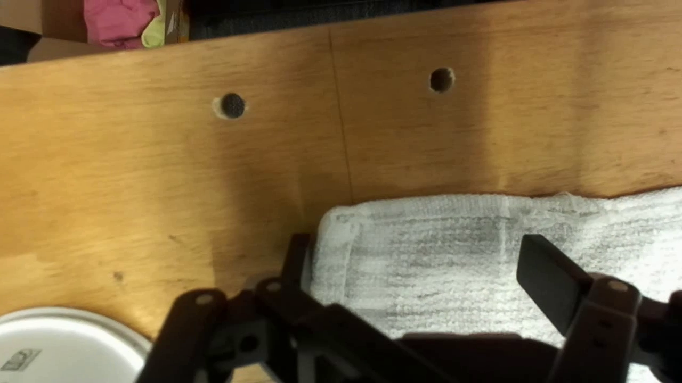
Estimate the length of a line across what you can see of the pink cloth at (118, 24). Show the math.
Actual size: about 12.7 cm
Endpoints: (86, 24), (147, 24)
Apparent size = 147 - 86 = 61 px
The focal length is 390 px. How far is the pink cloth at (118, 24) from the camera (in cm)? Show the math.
Distance from the camera = focal length * actual size / apparent size = 390 * 12.7 / 61 = 81.2 cm
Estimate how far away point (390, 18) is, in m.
0.143
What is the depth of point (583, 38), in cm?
15.2
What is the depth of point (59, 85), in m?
0.138
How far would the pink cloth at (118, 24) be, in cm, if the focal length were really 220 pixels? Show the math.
Distance from the camera = focal length * actual size / apparent size = 220 * 12.7 / 61 = 45.8 cm
